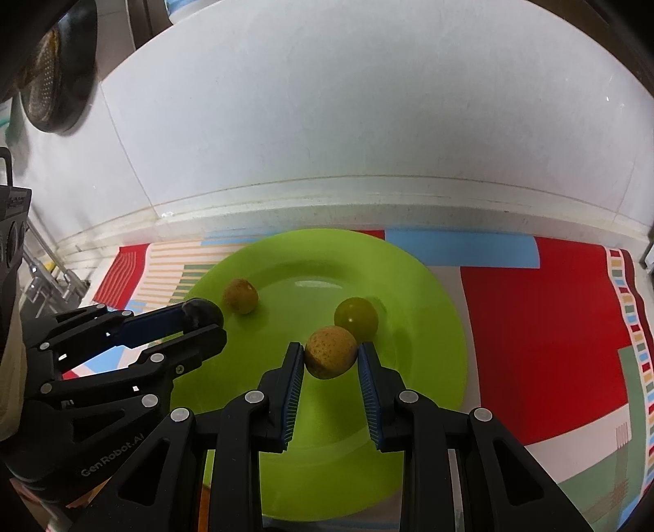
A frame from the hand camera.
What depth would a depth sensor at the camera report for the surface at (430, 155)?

177 mm

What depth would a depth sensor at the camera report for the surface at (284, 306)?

194 mm

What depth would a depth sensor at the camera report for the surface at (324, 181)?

212 mm

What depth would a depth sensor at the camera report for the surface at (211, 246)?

247 mm

